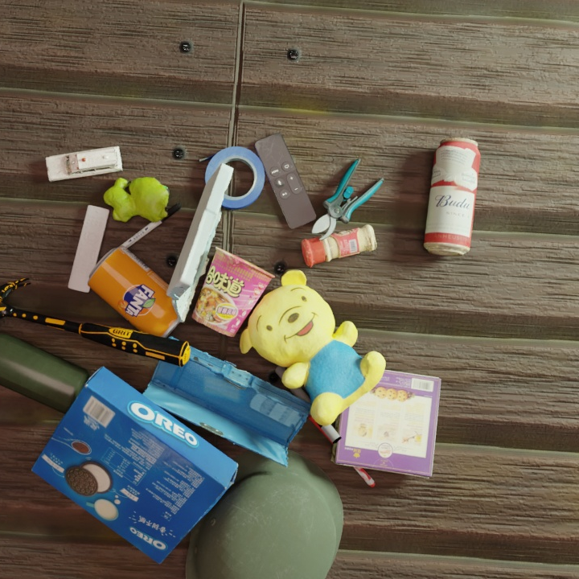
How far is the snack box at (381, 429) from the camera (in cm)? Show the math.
Opposite edges: (395, 371), (381, 470)
Actual size across the view ~ 14.9 cm
Size in pixels = sqrt((395 - 381)**2 + (470 - 371)**2) = 100 px
Focal length ~ 740 px
Depth = focal length * actual size / size in pixels = 740 * 14.9 / 100 = 110.3 cm
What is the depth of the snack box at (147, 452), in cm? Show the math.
Opposite edges: (64, 413), (205, 515)
Actual size across the view ~ 24.4 cm
Size in pixels = sqrt((205 - 64)**2 + (515 - 413)**2) = 174 px
Depth = focal length * actual size / size in pixels = 740 * 24.4 / 174 = 103.8 cm
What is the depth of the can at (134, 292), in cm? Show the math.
Opposite edges: (100, 261), (176, 327)
Actual size across the view ~ 14.7 cm
Size in pixels = sqrt((176 - 100)**2 + (327 - 261)**2) = 101 px
Depth = focal length * actual size / size in pixels = 740 * 14.7 / 101 = 107.7 cm
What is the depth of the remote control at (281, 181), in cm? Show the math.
Opposite edges: (266, 136), (304, 224)
Actual size across the view ~ 14.7 cm
Size in pixels = sqrt((304 - 266)**2 + (224 - 136)**2) = 96 px
Depth = focal length * actual size / size in pixels = 740 * 14.7 / 96 = 113.3 cm
